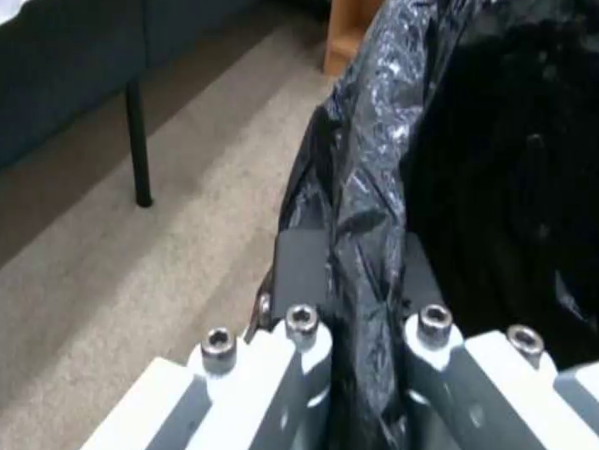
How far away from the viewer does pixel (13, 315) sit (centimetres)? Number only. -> 54.7
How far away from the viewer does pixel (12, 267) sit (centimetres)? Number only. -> 59.2
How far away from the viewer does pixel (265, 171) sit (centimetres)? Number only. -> 83.2
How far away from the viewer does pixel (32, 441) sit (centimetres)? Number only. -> 45.7
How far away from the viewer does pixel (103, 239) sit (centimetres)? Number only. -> 65.2
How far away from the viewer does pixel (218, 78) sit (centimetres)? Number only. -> 103.9
